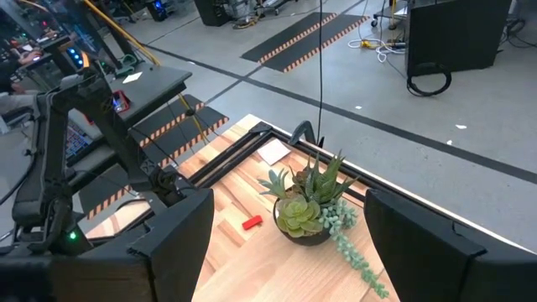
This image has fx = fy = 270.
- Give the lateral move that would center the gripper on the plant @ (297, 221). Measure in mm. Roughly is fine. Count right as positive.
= 34
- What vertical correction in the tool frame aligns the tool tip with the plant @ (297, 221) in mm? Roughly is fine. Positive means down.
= 173
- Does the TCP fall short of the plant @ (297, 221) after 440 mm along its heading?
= nope
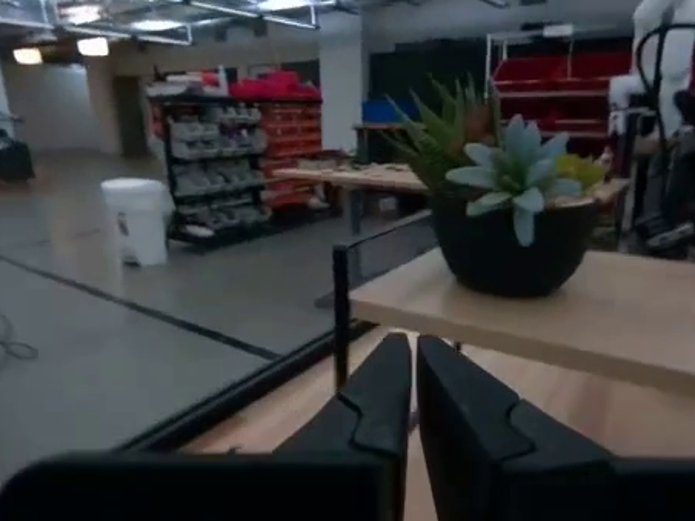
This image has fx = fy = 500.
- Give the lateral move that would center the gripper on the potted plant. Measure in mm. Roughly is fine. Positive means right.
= 61
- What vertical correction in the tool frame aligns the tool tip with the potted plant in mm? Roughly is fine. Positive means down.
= -2
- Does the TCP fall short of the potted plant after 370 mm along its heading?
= nope
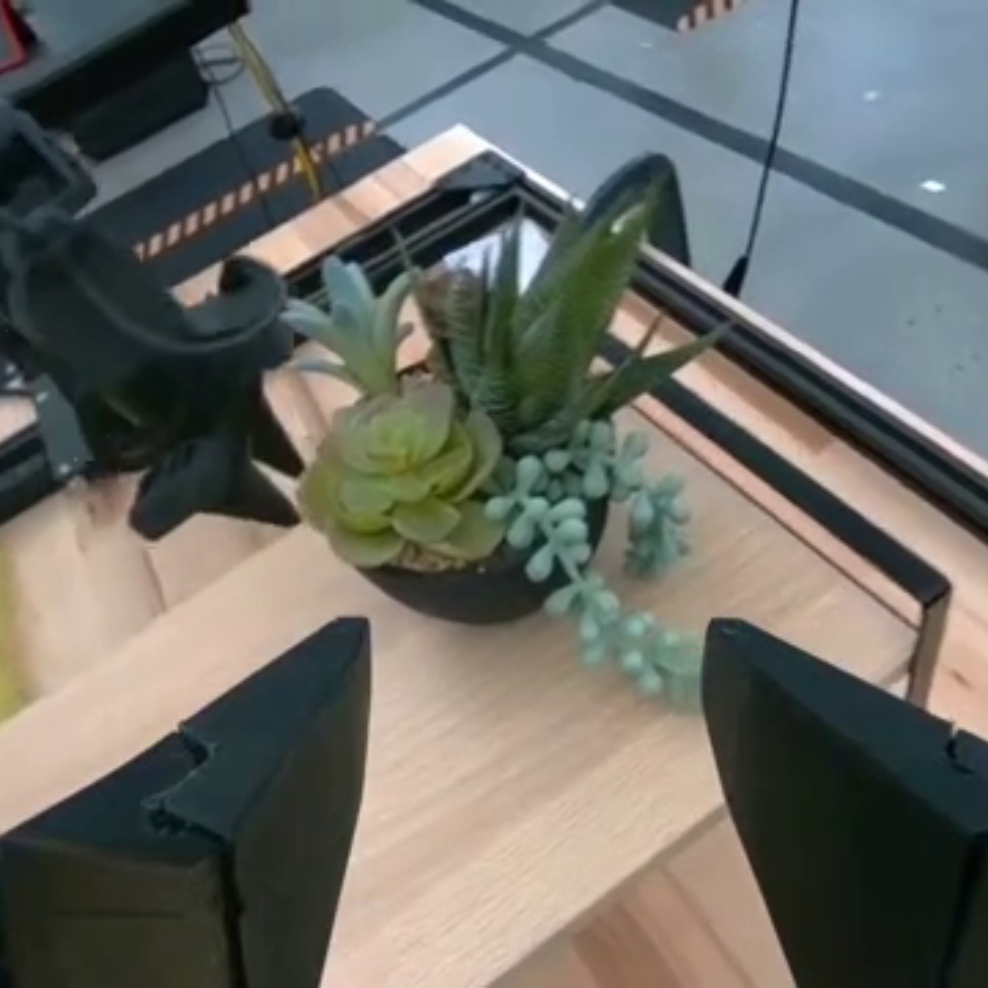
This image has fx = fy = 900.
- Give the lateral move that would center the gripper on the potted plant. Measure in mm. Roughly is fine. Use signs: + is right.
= -7
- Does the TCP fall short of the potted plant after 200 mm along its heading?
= nope
